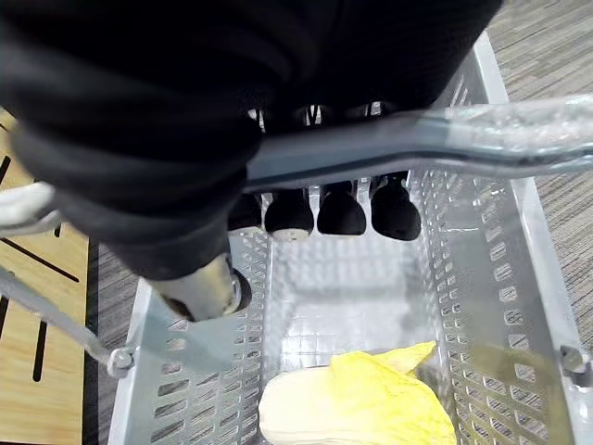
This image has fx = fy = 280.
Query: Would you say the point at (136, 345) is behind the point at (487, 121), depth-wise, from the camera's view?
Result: yes
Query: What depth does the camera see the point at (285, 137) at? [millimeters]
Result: The depth is 69 mm.
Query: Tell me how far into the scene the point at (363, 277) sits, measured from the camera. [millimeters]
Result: Somewhere near 355 mm.
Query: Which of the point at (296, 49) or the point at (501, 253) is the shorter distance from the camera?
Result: The point at (296, 49) is nearer the lens.
